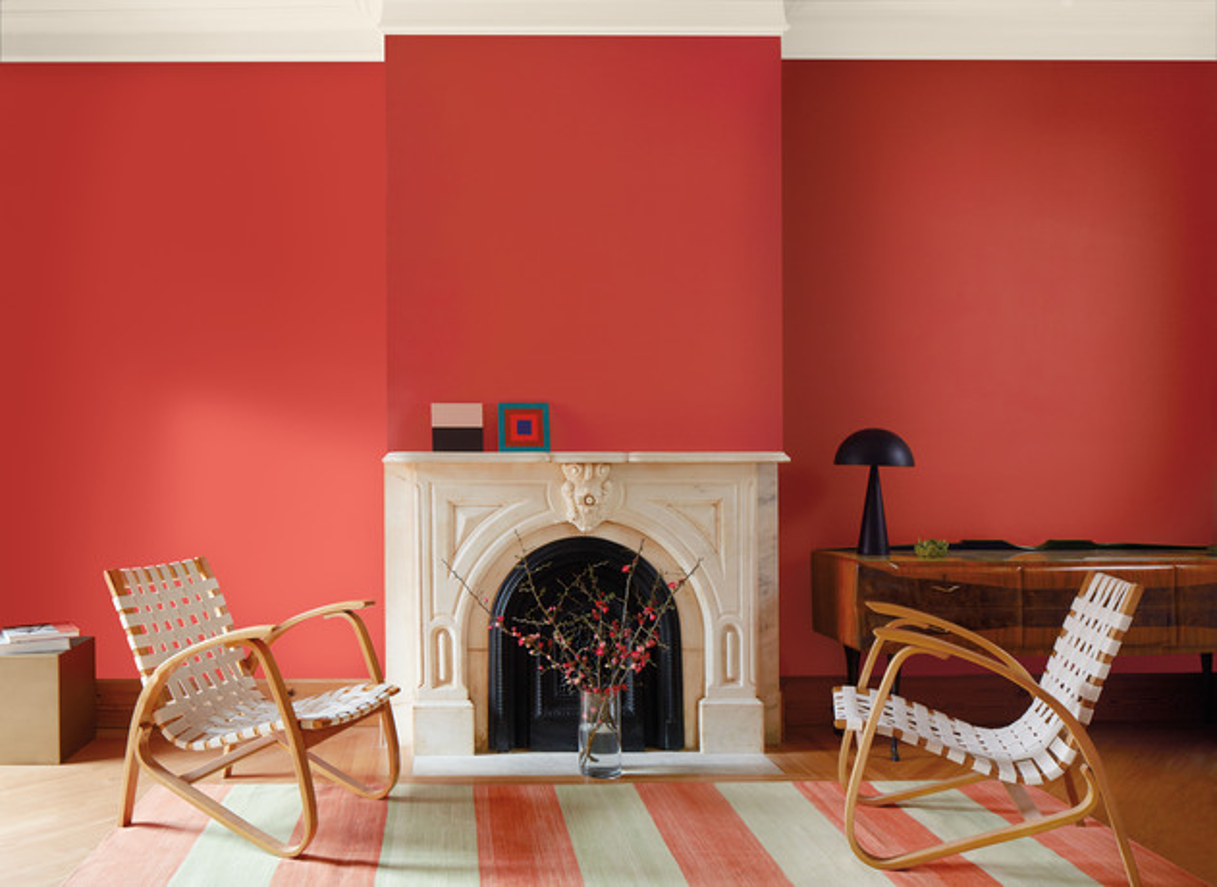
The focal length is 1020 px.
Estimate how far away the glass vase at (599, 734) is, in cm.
389.6
